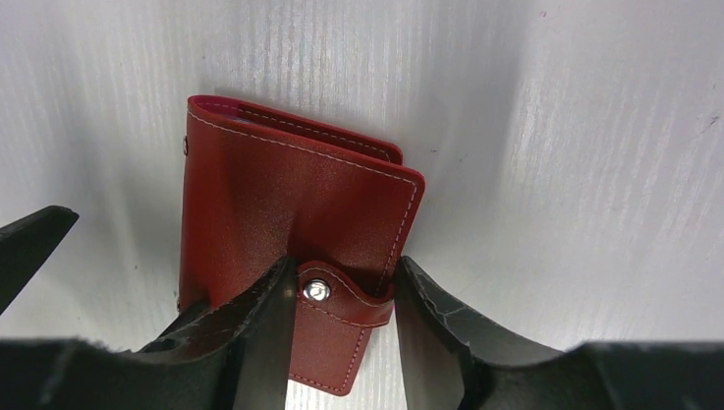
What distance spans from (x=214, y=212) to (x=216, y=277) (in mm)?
27

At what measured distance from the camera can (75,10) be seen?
142 mm

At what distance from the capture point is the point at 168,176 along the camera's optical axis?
16.1 centimetres

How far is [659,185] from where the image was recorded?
0.130 m

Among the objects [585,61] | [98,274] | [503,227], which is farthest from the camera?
[98,274]

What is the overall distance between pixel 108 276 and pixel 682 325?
229mm

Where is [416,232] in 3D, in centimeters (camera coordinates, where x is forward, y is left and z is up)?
(15.1, -1.9, -1.0)

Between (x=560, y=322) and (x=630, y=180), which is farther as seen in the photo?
(x=560, y=322)

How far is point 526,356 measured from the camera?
6.8cm

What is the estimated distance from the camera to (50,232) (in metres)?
0.161

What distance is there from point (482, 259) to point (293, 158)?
0.074 m

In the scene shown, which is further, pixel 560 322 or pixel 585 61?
pixel 560 322

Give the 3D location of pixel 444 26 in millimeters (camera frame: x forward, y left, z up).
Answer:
(124, -24, 51)

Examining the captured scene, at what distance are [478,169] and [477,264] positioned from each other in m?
0.036

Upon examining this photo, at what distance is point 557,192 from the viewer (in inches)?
5.38

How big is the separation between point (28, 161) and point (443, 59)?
170 mm

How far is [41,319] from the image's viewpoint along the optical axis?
8.25 inches

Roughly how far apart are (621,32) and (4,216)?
248 mm

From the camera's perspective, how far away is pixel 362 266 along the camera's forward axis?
0.145 m

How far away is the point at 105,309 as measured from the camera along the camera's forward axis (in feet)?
0.648

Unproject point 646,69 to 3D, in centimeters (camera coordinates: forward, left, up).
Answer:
(11.9, -7.8, 3.7)

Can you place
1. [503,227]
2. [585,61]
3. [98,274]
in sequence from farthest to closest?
[98,274] → [503,227] → [585,61]

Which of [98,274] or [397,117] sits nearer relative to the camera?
[397,117]
